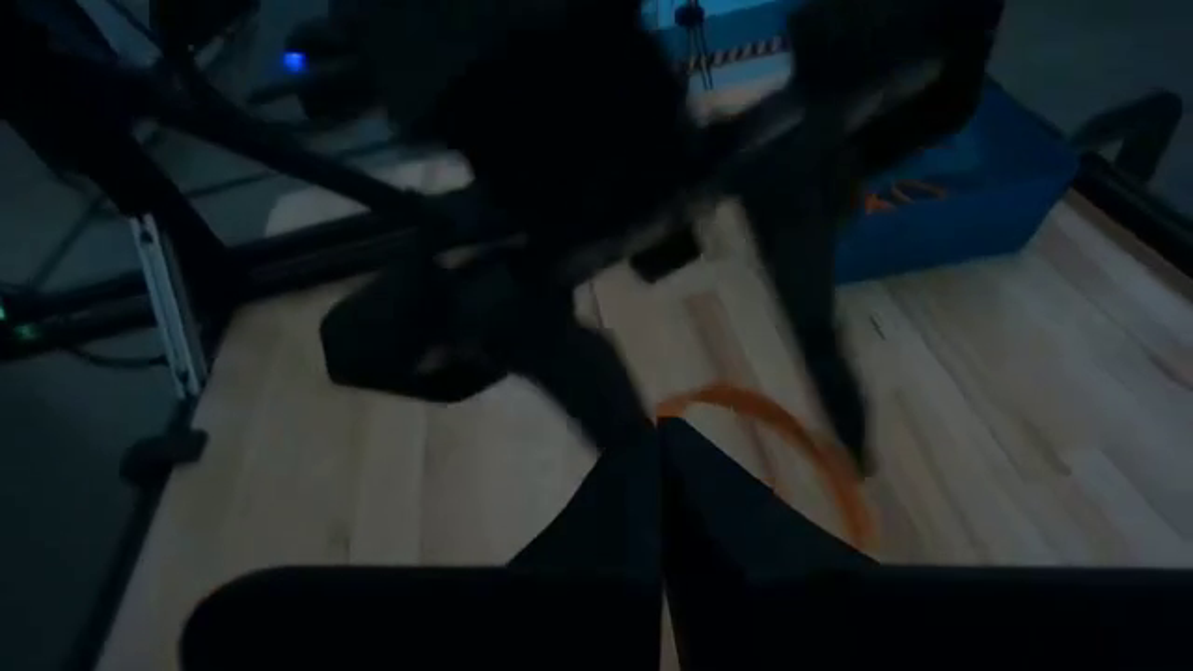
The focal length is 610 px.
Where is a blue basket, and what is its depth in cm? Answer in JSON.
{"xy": [1003, 166], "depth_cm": 45.8}
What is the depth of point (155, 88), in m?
0.43
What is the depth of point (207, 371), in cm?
50.9
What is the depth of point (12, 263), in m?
2.27
